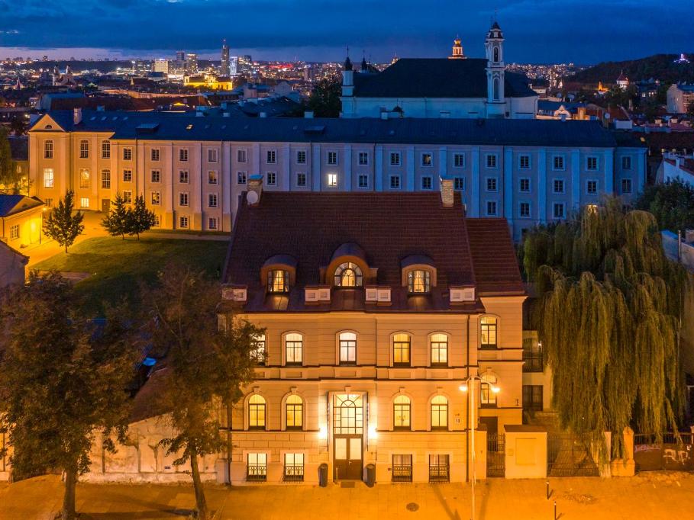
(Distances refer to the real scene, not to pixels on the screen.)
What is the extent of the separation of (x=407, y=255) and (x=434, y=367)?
17.9 ft

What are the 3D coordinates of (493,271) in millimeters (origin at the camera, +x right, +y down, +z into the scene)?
(6908, 558, 37859)

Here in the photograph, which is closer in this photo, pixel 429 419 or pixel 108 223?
pixel 429 419

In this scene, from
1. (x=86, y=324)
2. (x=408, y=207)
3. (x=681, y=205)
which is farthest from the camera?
(x=681, y=205)

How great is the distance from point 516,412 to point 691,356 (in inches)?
392

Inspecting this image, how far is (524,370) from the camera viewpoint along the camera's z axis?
3977 centimetres

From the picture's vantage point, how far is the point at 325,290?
3515cm

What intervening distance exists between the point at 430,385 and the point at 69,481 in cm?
1510

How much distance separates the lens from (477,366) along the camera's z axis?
35253 mm

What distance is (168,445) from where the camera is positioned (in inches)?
1362

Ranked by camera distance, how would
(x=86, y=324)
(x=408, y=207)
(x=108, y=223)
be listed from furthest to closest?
(x=108, y=223), (x=408, y=207), (x=86, y=324)

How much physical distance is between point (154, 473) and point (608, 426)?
20.1 m

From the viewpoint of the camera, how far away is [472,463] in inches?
1287

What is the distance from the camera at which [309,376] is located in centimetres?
3513

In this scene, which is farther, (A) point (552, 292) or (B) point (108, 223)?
(B) point (108, 223)

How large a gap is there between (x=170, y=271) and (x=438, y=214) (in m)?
13.2

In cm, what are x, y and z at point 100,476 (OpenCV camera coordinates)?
(-1070, 939, 3515)

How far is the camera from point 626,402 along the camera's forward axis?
35.8 m

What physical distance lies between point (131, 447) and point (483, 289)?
673 inches

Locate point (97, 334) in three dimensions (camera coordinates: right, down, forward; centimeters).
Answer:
(-1212, 361, 3933)

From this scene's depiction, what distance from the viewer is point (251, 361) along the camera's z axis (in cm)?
3282

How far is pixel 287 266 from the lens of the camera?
3636 cm
